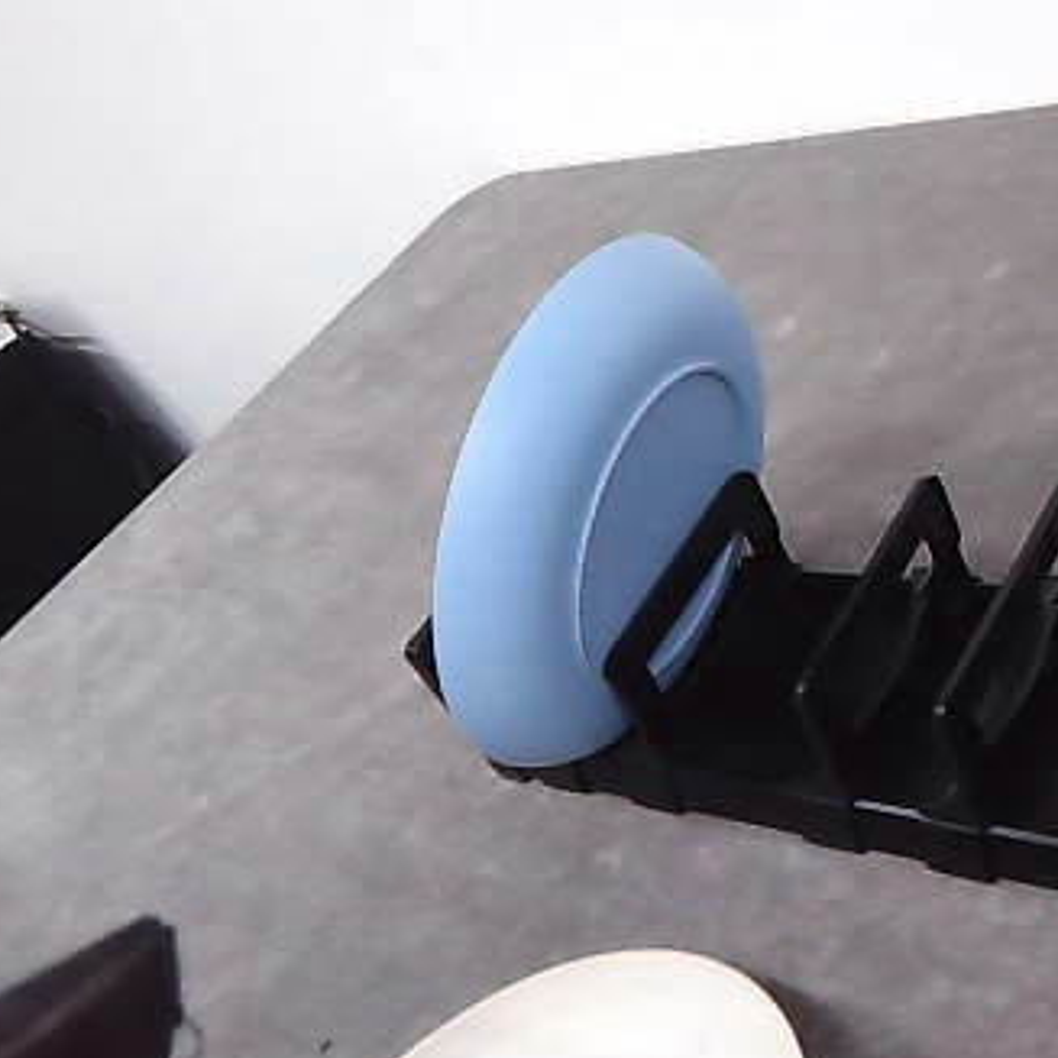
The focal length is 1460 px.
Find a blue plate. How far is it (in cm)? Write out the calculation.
Position in the image: (619, 418)
Opposite edges: (466, 733), (706, 264)
Size in pixels = √((706 - 466)² + (733 - 264)²) = 527 px
True size ≈ 18.3 cm
Distance = focal length × true size / size in pixels = 1460 × 18.3 / 527 = 50.7 cm
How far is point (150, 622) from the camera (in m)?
0.85
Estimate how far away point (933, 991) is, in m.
0.45
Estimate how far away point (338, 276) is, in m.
1.36
